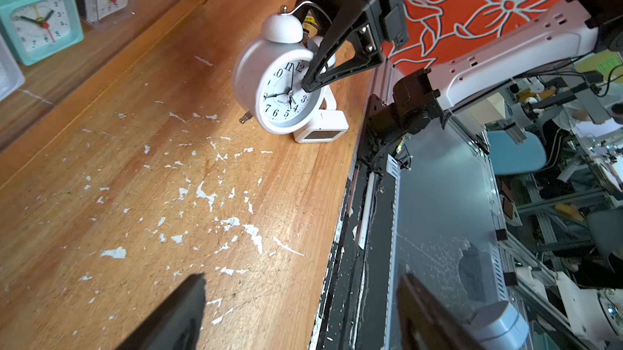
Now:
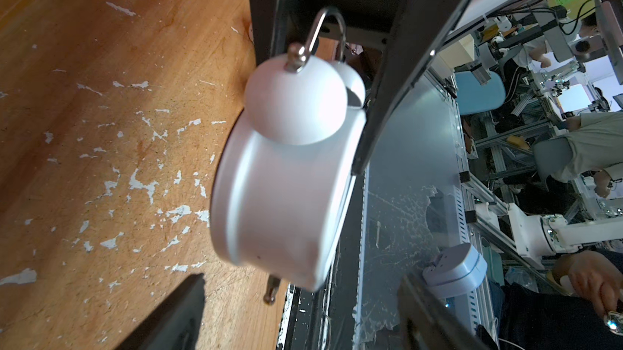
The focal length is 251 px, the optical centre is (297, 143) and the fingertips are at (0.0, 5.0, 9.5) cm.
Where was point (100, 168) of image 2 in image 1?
[177, 177]
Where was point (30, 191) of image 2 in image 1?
[130, 187]
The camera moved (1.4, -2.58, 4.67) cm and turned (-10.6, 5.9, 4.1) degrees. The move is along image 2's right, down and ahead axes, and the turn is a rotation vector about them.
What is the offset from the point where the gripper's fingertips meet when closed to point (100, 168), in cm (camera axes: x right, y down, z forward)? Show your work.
Match in image 1: (177, 177)
Lens distortion: small
With the camera's turn undone = (177, 177) rotated by (10.6, -5.9, -4.1) degrees = (146, 141)
Shift in x = 146 − 100 = 46 px
Pixels from centre = 146 − 297 = -151 px
Depth = (focal length × move right − pixels from centre × move ahead) ÷ shift = (251 × 1.4 − (-151) × 4.67) ÷ 46 = (351.4 − (-705.17)) ÷ 46 = 1056.57 ÷ 46 = 23.0 cm
Right of the camera ≈ -18.2 cm
Down from the camera ≈ 2.2 cm
Offset = (right, down, depth) − fingertips = (-18.2, 2.2, 23.0) − (0.0, 5.0, 9.5) = (-18.2, -2.8, 13.5) cm
Between the fingers? no
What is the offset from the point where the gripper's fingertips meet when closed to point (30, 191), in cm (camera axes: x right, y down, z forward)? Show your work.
Match in image 1: (130, 187)
Lens distortion: small
With the camera's turn undone = (130, 187) rotated by (10.6, -5.9, -4.1) degrees = (96, 155)
Shift in x = 96 − 30 = 66 px
Pixels from centre = 96 − 297 = -201 px
Depth = (focal length × move right − pixels from centre × move ahead) ÷ shift = (251 × 1.4 − (-201) × 4.67) ÷ 66 = (351.4 − (-938.67)) ÷ 66 = 1290.07 ÷ 66 = 19.5 cm
Right of the camera ≈ -20.9 cm
Down from the camera ≈ 3.5 cm
Offset = (right, down, depth) − fingertips = (-20.9, 3.5, 19.5) − (0.0, 5.0, 9.5) = (-20.9, -1.5, 10.0) cm
Between the fingers? no
